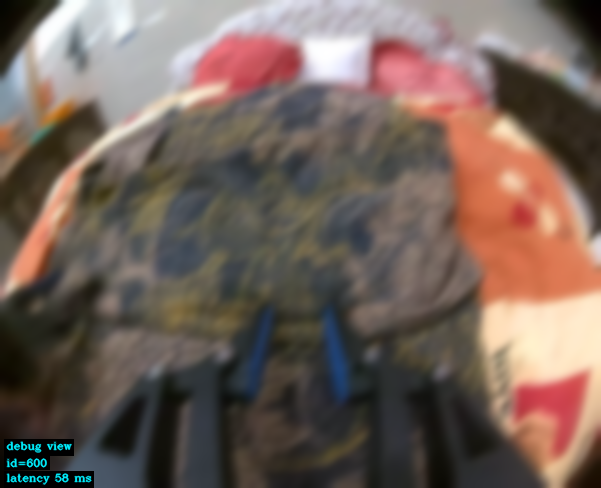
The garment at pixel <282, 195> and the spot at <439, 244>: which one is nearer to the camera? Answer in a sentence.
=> Looking at the garment at pixel <282, 195> and the spot at <439, 244>, the camera sits closer to the spot at <439, 244>.
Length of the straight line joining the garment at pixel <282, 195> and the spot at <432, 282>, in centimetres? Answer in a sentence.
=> The distance from the garment at pixel <282, 195> to the spot at <432, 282> is 10.5 centimeters.
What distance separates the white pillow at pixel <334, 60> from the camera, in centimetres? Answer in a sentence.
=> The range from the camera to the white pillow at pixel <334, 60> is 50.4 centimeters.
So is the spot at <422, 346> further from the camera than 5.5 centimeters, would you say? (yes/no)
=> Yes.
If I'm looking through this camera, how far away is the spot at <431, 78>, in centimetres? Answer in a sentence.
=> The range from the camera to the spot at <431, 78> is 47.5 centimeters.
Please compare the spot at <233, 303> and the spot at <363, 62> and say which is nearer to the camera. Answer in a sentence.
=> Out of the spot at <233, 303> and the spot at <363, 62>, closest to the camera is the spot at <233, 303>.
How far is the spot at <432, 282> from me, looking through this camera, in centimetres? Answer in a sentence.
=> In camera coordinates, the spot at <432, 282> has a depth of 10.5 centimeters.
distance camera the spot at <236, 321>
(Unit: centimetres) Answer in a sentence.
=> In camera coordinates, the spot at <236, 321> has a depth of 11.4 centimeters.
